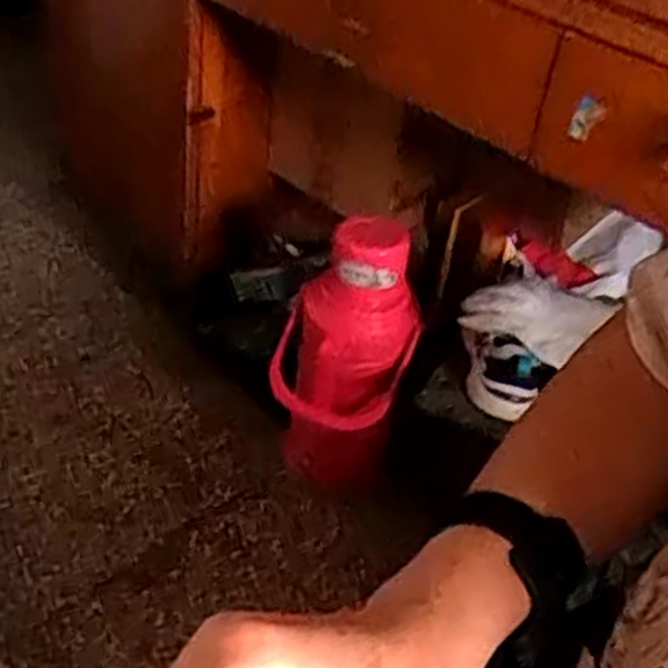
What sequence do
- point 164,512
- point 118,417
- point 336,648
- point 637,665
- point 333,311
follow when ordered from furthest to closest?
point 118,417
point 164,512
point 333,311
point 637,665
point 336,648

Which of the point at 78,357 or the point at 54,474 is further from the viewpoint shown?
the point at 78,357

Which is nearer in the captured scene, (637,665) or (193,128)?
(637,665)

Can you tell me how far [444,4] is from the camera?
1057 mm

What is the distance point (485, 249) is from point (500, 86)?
0.265 metres

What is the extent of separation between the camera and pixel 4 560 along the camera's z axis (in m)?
1.188

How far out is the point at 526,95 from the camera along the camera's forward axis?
1.200 m

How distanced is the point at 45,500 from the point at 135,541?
14.6 cm

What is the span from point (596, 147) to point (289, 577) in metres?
0.679

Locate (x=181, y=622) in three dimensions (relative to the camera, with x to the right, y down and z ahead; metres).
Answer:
(-0.194, 0.366, 1.147)

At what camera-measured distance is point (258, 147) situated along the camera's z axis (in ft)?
4.894

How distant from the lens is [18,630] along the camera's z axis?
1.101 m

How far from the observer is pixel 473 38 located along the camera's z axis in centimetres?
111.4

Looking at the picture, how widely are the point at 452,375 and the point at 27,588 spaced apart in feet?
1.997

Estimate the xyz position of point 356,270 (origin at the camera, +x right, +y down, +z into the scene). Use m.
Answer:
(0.027, -0.077, 1.145)

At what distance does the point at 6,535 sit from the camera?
1.222 meters

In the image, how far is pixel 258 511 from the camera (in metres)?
1.286

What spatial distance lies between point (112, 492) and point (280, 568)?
278mm

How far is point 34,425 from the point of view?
1368mm

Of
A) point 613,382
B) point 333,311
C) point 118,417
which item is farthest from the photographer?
point 118,417

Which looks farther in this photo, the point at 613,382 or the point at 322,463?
the point at 322,463

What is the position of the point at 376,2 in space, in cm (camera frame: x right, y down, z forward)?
(4.4, -34.6, 99.8)

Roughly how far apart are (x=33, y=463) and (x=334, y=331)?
0.509m
